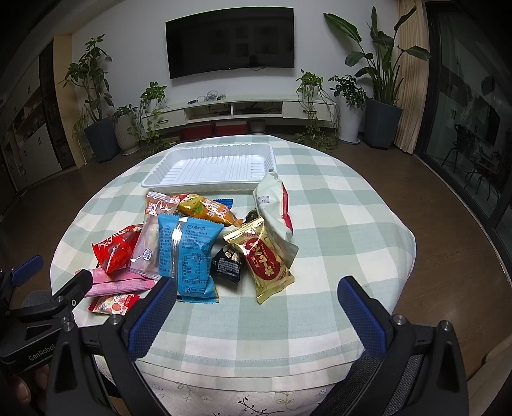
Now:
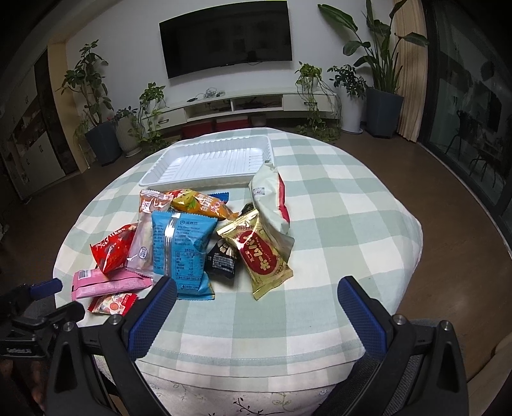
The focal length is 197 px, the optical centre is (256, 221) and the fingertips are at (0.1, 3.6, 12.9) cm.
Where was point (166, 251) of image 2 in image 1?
[173, 254]
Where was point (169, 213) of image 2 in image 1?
[176, 217]
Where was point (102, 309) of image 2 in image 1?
[103, 309]
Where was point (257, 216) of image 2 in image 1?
[263, 224]
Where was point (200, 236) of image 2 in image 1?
[208, 241]
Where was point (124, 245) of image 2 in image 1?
[128, 246]
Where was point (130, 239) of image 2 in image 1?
[135, 240]
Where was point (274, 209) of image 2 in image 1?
[278, 218]
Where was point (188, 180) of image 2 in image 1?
[191, 184]
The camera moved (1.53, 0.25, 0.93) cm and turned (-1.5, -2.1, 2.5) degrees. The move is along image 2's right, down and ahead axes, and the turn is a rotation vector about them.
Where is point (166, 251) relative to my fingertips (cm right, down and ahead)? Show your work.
In image 1: (173, 254)
Lens distortion: too large to triangulate
Depth by eye ≈ 19.7 cm
Right of the camera ≈ -9.8 cm
Down from the camera ≈ 3.2 cm
From the fingertips = (right, down, depth) - fingertips = (-9.8, 3.2, 19.7) - (0.1, 3.6, 12.9) = (-9.9, -0.4, 6.8) cm
Is that point where the fingertips would close? no
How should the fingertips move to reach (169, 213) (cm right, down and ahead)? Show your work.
In image 1: (176, 217)
Lens distortion: too large to triangulate
Depth by eye ≈ 22.0 cm
Right of the camera ≈ -10.4 cm
Down from the camera ≈ -1.0 cm
From the fingertips = (right, down, depth) - fingertips = (-10.4, -1.0, 22.0) - (0.1, 3.6, 12.9) = (-10.5, -4.6, 9.1) cm
Is that point where the fingertips would close? no
